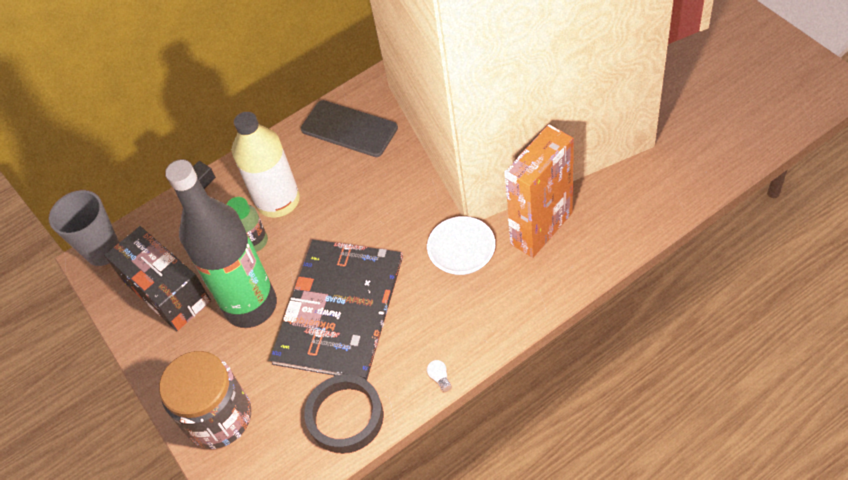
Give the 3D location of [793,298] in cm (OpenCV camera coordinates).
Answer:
(80.6, 12.8, 213.5)

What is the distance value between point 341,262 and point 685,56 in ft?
2.028

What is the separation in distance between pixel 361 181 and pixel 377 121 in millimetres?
108

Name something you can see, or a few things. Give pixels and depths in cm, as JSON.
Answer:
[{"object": "book", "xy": [337, 309], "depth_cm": 130.6}, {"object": "jar", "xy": [205, 399], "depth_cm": 114.8}]

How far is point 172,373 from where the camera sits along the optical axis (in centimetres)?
117.2

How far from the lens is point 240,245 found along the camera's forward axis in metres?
1.192

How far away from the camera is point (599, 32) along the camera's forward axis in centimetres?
116.7

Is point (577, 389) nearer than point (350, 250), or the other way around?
point (350, 250)

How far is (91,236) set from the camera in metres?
1.338

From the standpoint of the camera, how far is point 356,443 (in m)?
1.188

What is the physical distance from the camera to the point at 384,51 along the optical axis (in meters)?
1.441

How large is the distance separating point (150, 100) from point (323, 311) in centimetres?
64.7

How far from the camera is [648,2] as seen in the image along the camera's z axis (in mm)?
1161

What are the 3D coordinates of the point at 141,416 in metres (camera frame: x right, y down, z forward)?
(-0.624, 0.390, 2.162)

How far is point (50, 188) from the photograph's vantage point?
5.667 feet

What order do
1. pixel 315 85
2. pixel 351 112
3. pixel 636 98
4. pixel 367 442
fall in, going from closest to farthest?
pixel 367 442, pixel 636 98, pixel 351 112, pixel 315 85

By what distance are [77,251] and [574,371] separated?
3.670 feet

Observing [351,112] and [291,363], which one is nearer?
[291,363]
